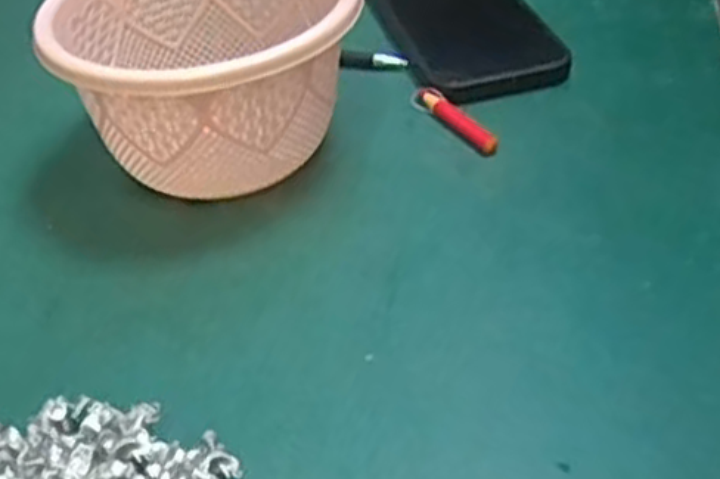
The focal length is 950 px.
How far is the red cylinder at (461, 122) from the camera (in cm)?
48.2
